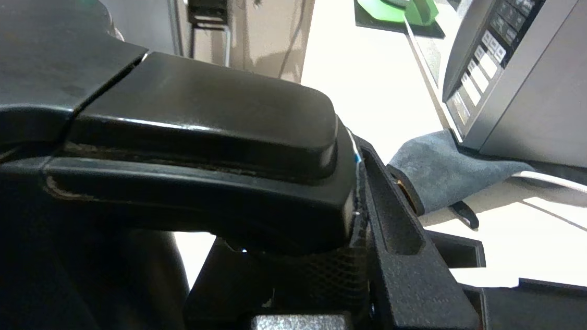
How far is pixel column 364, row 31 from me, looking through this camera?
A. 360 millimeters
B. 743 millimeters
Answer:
B
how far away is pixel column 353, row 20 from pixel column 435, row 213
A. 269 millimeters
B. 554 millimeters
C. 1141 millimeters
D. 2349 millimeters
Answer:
B
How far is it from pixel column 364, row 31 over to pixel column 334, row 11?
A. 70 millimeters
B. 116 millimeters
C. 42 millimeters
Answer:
B
